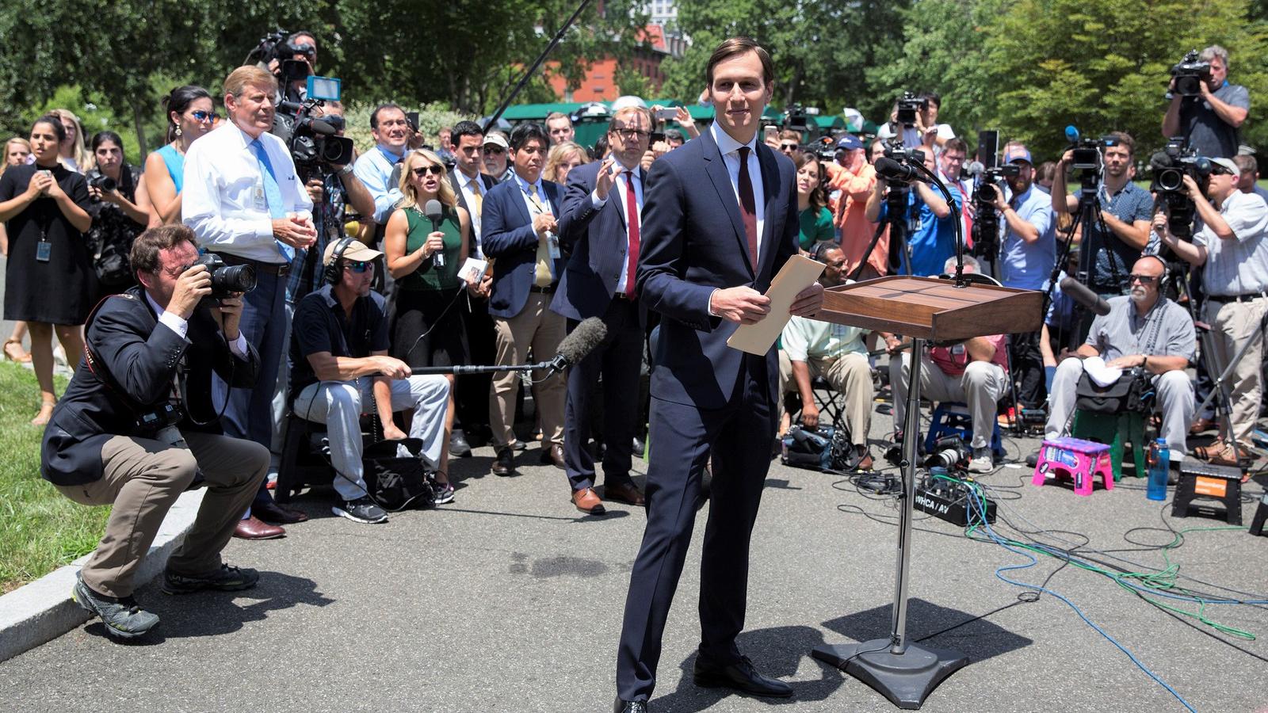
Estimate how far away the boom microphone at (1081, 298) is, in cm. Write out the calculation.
Opposite edges: (1059, 278), (1108, 314)
Real span across the line of sight ≈ 42.6 cm
Span in pixels = sqrt((1108 - 1059)^2 + (314 - 278)^2) = 61 px
Focal length ≈ 1130 px
Distance = focal length * real span / span in pixels = 1130 * 42.6 / 61 = 789.1 cm
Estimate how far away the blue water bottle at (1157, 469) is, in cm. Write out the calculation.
Opposite edges: (1160, 437), (1157, 501)
Real span across the line of sight ≈ 40.5 cm
Span in pixels = sqrt((1160 - 1157)^2 + (501 - 437)^2) = 64 px
Distance = focal length * real span / span in pixels = 1130 * 40.5 / 64 = 715.1 cm
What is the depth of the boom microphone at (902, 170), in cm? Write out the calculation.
Opposite edges: (874, 166), (929, 171)
Real span across the line of sight ≈ 26.4 cm
Span in pixels = sqrt((929 - 874)^2 + (171 - 166)^2) = 55 px
Distance = focal length * real span / span in pixels = 1130 * 26.4 / 55 = 542.4 cm
